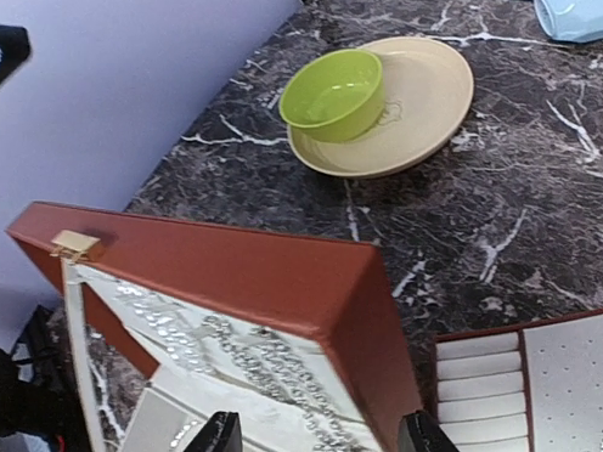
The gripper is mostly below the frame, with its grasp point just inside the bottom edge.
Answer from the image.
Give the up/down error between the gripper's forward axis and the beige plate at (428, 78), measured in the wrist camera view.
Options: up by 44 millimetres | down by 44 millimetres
up by 44 millimetres
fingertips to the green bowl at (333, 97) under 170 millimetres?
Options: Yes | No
No
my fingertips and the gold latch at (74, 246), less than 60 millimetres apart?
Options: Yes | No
No
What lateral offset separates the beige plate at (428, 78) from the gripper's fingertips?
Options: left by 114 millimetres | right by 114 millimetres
right by 114 millimetres
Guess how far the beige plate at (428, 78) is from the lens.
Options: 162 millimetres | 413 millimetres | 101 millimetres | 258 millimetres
413 millimetres
